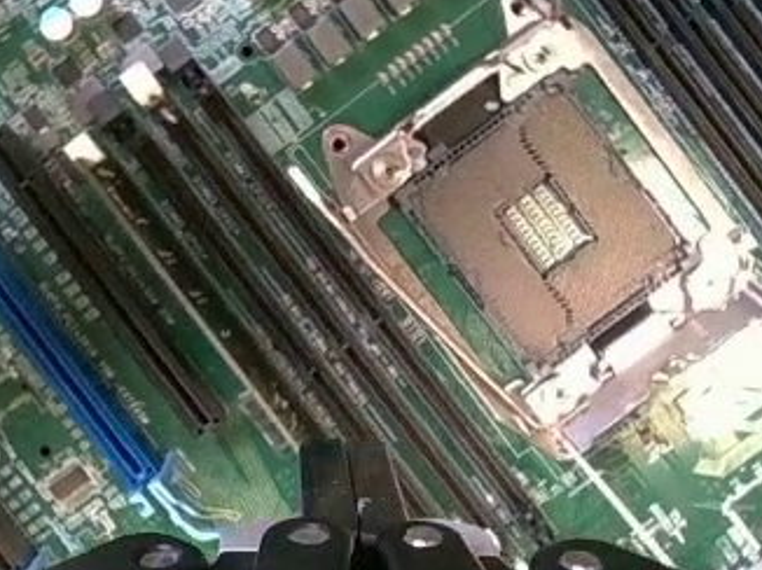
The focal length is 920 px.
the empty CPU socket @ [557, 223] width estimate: 0.049 m
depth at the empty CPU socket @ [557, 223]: 0.229 m
